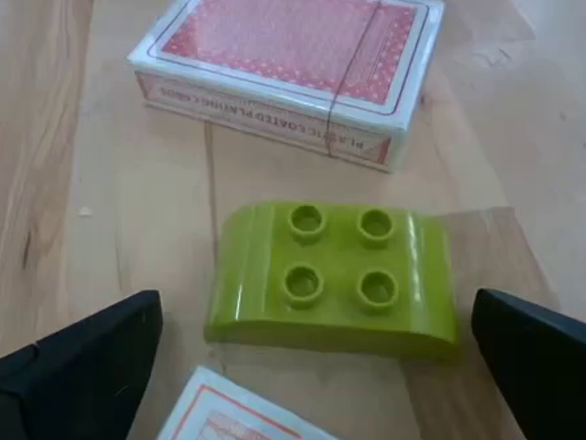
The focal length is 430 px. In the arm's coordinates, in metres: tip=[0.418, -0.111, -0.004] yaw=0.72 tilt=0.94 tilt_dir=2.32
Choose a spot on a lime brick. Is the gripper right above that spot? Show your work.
Lime brick: at (330, 275)
Spot straight below the gripper: (324, 311)
Offset right in the picture ≈ 0.001 m
Offset up in the picture ≈ 0.002 m
Picture right, in the arm's axes = (cos(yaw), sin(yaw)) = (cos(0.72), sin(0.72)) = (0.752, 0.659)
Picture up, in the arm's axes = (-sin(yaw), cos(yaw)) = (-0.659, 0.752)
Move = offset right · picture right + offset up · picture up = 0.001 · (0.752, 0.659) + 0.002 · (-0.659, 0.752) = (-0.001, 0.002) m
Target = tip + move = (0.418, -0.111) + (-0.001, 0.002) = (0.417, -0.109) m
Length of the move = √((-0.001)² + 0.002²) = 0.002 m
Lined up (within 0.02 m)? 0.002 < 0.02, so yes
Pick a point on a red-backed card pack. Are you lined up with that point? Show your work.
Red-backed card pack: at (289, 72)
Spot straight below the gripper: (324, 311)
Offset right in the picture ≈ -0.008 m
Offset up in the picture ≈ 0.073 m
Picture right, in the arm's axes = (cos(yaw), sin(yaw)) = (cos(0.72), sin(0.72)) = (0.752, 0.659)
Picture up, in the arm's axes = (-sin(yaw), cos(yaw)) = (-0.659, 0.752)
Move = offset right · picture right + offset up · picture up = -0.008 · (0.752, 0.659) + 0.073 · (-0.659, 0.752) = (-0.054, 0.050) m
Target = tip + move = (0.418, -0.111) + (-0.054, 0.050) = (0.364, -0.061) m
Length of the move = √((-0.054)² + 0.050²) = 0.074 m
Lined up (within 0.02 m)? 0.074 ≥ 0.02, so no
